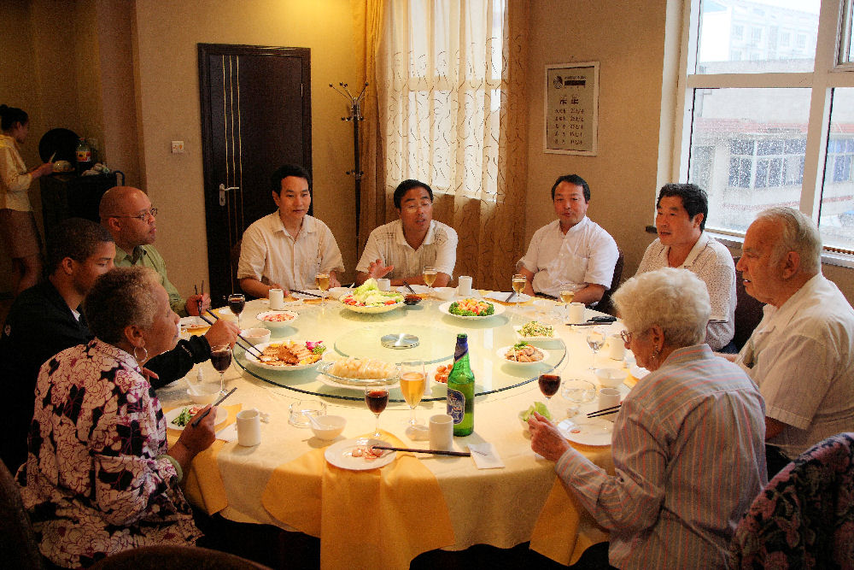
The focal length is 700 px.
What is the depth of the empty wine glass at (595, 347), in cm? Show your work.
Edge pixels: (601, 332), (590, 369)
Physical span ≈ 13.8 cm
Span in the image = √((601 − 590)² + (369 − 332)²) = 39 px
Distance from the camera = focal length × physical span ÷ span in the image = 700 × 13.8 ÷ 39 = 247.7 cm
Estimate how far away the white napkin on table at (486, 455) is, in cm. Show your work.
Edge pixels: (468, 445), (504, 466)
Physical span ≈ 11.1 cm
Span in the image = √((504 − 468)² + (466 − 445)²) = 42 px
Distance from the camera = focal length × physical span ÷ span in the image = 700 × 11.1 ÷ 42 = 185.0 cm
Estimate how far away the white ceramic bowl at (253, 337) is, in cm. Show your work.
Edge pixels: (240, 334), (270, 333)
Physical span ≈ 11.8 cm
Span in the image = √((270 − 240)² + (334 − 333)²) = 30 px
Distance from the camera = focal length × physical span ÷ span in the image = 700 × 11.8 ÷ 30 = 275.3 cm
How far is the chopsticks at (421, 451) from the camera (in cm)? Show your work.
Edge pixels: (371, 447), (471, 455)
Physical span ≈ 26.4 cm
Span in the image = √((471 − 371)² + (455 − 447)²) = 100 px
Distance from the camera = focal length × physical span ÷ span in the image = 700 × 26.4 ÷ 100 = 184.8 cm
